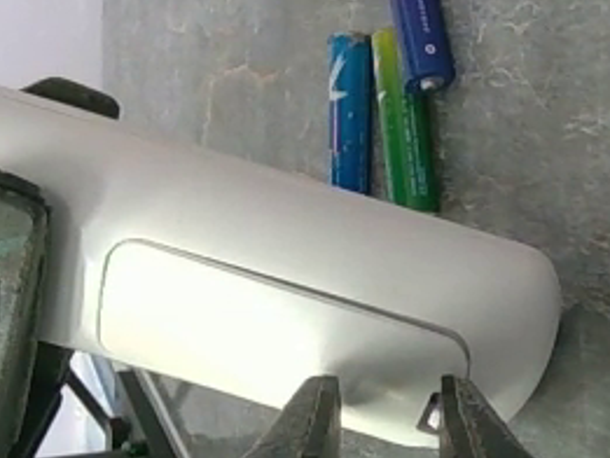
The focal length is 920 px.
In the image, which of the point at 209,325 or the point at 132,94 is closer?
the point at 209,325

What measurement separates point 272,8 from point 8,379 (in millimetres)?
182

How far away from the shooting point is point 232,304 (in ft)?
0.477

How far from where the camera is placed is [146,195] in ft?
0.476

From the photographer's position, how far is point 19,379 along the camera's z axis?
0.158 m

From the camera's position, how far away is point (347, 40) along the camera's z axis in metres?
0.227

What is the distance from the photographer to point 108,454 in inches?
17.95

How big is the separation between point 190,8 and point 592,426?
297 mm

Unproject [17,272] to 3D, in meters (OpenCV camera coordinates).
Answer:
(-0.043, 0.007, 0.142)

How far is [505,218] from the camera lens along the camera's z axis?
0.176m

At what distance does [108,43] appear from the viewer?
1.942 ft

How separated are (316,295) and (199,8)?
269mm

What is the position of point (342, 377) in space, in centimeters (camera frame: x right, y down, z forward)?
(0.6, 2.4, 14.8)

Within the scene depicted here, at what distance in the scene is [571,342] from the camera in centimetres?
15.7

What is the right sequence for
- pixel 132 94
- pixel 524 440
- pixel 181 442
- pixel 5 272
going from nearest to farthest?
pixel 5 272 → pixel 524 440 → pixel 181 442 → pixel 132 94

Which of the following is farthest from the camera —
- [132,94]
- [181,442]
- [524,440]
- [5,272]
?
[132,94]

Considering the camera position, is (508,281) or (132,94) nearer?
(508,281)

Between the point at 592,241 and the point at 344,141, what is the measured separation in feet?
0.298

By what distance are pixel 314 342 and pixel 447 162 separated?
67 millimetres

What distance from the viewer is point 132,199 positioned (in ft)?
0.475

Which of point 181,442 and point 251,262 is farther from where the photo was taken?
point 181,442

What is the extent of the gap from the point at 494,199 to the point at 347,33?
85mm

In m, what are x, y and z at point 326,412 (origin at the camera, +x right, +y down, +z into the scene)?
(0.003, 0.026, 0.129)
